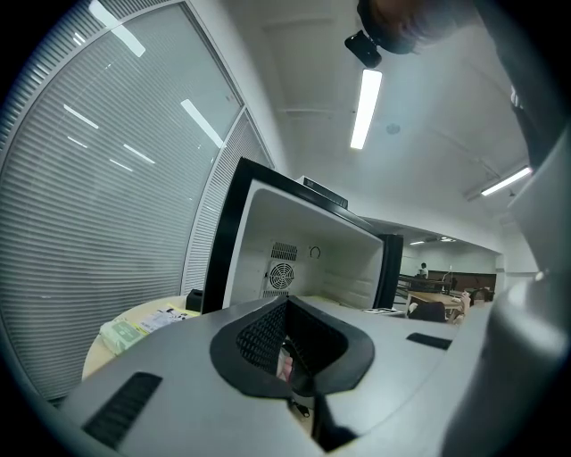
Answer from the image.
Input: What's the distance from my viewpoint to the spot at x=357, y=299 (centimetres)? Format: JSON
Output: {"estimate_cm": 34.2}
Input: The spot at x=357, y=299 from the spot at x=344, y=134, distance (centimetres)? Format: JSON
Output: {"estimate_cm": 264.6}
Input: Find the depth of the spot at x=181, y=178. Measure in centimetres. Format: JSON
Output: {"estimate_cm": 71.8}
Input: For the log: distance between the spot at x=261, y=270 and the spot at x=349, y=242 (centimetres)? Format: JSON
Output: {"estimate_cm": 26.5}
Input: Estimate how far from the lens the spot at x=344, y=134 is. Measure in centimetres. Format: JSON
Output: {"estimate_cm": 197.4}
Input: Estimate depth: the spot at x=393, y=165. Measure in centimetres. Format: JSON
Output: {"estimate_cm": 217.0}
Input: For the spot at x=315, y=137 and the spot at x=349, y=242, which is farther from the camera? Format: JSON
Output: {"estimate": "spot at x=315, y=137"}
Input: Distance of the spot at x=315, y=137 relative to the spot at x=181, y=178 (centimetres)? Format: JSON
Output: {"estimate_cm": 241.5}
